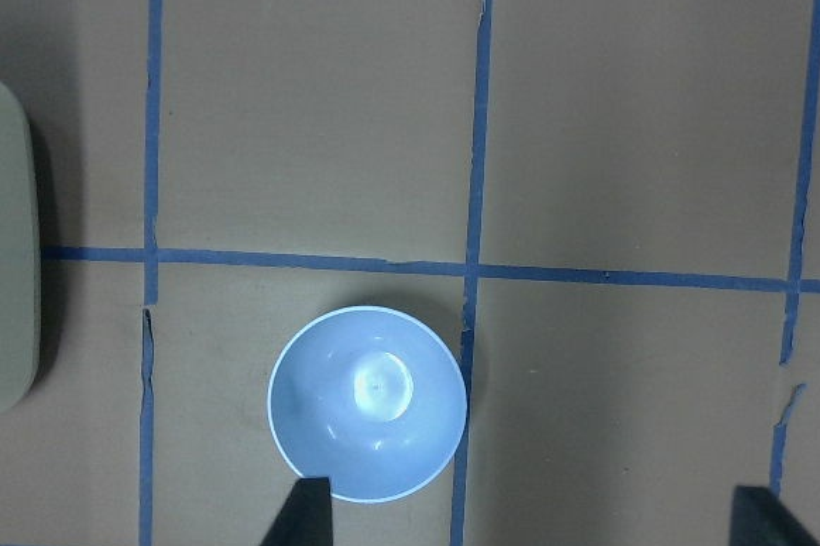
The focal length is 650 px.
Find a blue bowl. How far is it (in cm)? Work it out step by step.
Location: (364, 401)
Edge pixels: (268, 404), (466, 404)
Span in the image = 466 - 268 = 198 px
Physical span ≈ 14.0 cm
Distance = focal length · physical span / span in the image = 650 · 14.0 / 198 = 46.0 cm
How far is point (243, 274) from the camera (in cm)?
50.0
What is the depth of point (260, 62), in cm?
48.6
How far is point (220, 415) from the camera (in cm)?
51.0
